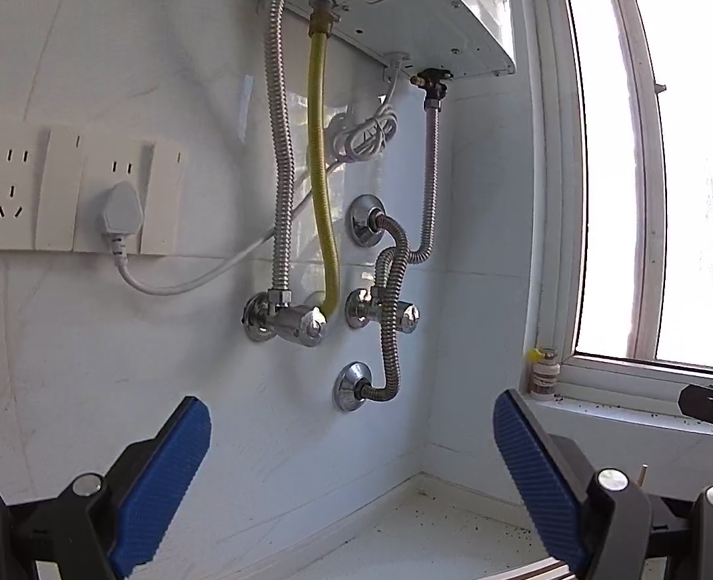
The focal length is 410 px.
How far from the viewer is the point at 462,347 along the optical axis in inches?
25.27

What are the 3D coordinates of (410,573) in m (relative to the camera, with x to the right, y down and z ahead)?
(0.073, 0.377, 0.448)

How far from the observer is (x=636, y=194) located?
0.546m

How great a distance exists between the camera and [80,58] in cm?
22.0

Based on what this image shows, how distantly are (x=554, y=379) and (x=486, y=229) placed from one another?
0.256 meters

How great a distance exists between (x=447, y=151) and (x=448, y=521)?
0.604 m

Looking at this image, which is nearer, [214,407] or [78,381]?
[78,381]

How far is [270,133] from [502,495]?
0.623 meters

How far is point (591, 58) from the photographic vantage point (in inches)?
22.29

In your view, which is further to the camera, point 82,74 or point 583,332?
point 583,332

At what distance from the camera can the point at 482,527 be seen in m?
0.553

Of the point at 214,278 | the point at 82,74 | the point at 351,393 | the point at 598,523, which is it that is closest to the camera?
the point at 598,523

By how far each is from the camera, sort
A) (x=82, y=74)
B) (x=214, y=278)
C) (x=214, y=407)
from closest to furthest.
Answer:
(x=82, y=74) < (x=214, y=278) < (x=214, y=407)

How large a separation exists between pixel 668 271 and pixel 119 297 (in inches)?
29.12

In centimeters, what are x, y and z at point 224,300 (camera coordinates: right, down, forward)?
(-11.8, 0.9, 35.4)

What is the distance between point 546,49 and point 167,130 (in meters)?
0.648

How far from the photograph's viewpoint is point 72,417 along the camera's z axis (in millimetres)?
251

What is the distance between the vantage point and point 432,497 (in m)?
0.653

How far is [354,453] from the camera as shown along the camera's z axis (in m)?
0.524

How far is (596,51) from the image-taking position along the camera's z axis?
0.558m

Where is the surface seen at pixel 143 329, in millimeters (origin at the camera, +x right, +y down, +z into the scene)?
(-171, 31, 297)

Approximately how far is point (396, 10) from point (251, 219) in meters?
0.258
